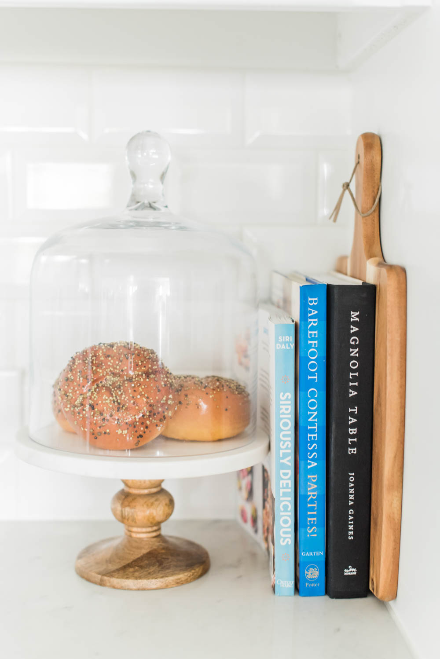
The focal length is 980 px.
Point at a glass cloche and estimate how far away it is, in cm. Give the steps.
Position in the image: (143, 329)
Opposite edges: (140, 455), (148, 131)
Size in the image = √((148 - 140)² + (455 - 131)²) = 324 px
True size ≈ 29.2 cm
Distance from the camera = focal length × true size / size in the image = 980 × 29.2 / 324 = 88.3 cm
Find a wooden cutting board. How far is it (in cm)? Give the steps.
Position in the image: (386, 370)
Opposite edges: (369, 132), (392, 597)
Size in the image = √((392 - 369)² + (597 - 132)²) = 466 px
True size ≈ 38.1 cm
Distance from the camera = focal length × true size / size in the image = 980 × 38.1 / 466 = 80.1 cm
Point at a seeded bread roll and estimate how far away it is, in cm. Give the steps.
Position in the image: (116, 395)
Opposite edges: (55, 387), (176, 403)
Size in the image = √((176 - 55)² + (403 - 387)²) = 122 px
True size ≈ 10.3 cm
Distance from the camera = focal length × true size / size in the image = 980 × 10.3 / 122 = 82.7 cm
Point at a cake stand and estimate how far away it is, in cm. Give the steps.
Position in the image: (142, 501)
Opposite edges: (18, 455), (259, 461)
Size in the image = √((259 - 18)² + (461 - 455)²) = 241 px
True size ≈ 21.1 cm
Distance from the camera = focal length × true size / size in the image = 980 × 21.1 / 241 = 85.8 cm
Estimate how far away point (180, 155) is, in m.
1.00
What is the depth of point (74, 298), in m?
0.92
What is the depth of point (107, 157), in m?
0.99
